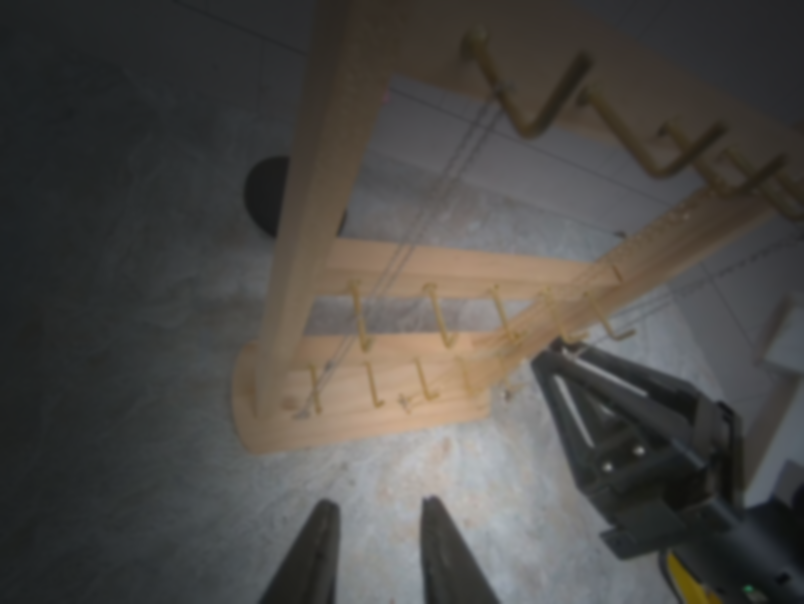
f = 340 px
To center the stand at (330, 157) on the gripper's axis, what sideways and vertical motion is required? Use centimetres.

left 1.3 centimetres, then up 8.3 centimetres

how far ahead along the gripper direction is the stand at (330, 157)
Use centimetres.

2.9 centimetres

